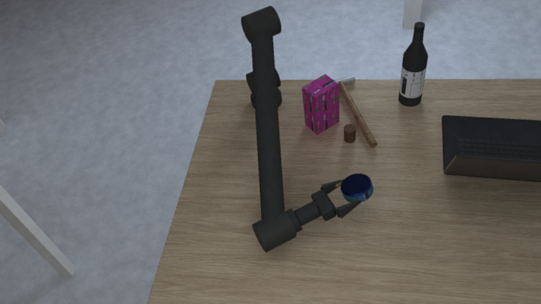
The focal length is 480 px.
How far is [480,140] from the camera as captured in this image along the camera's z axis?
1.472 meters

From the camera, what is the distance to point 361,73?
2.904 meters

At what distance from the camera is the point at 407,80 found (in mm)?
1542

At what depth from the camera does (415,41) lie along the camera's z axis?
1.449 meters

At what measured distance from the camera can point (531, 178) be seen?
1336mm

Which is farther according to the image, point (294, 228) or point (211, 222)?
point (211, 222)

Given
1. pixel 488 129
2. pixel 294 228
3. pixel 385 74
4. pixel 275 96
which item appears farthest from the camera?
pixel 385 74

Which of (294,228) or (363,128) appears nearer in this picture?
(294,228)

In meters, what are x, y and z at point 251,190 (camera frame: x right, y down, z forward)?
(-0.058, 0.119, 1.469)

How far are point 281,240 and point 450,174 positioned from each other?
0.552m

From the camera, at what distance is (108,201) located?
98.13 inches

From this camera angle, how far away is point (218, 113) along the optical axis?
5.618ft

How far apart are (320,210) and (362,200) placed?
0.383 ft

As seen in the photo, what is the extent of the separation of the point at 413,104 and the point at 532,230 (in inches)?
21.50

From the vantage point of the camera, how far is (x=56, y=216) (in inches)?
97.32

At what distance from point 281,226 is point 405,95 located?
65.9cm

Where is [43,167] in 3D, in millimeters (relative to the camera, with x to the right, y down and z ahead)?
(-1282, 90, 2709)
